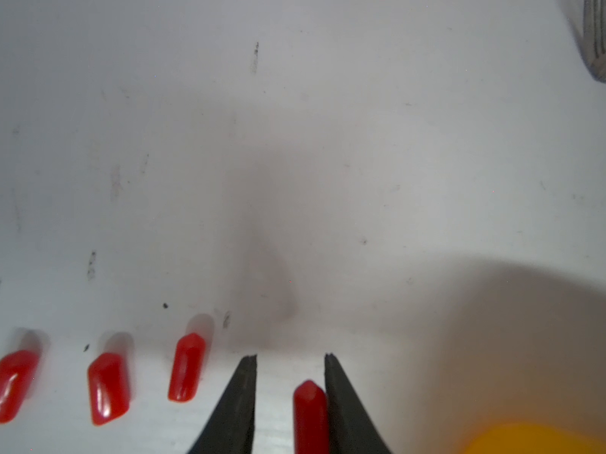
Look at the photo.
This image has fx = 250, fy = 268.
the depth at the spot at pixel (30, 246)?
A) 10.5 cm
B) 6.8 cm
A
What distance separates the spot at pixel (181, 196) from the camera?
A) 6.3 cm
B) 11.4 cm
B
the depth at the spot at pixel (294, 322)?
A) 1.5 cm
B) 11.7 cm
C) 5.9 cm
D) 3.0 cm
B
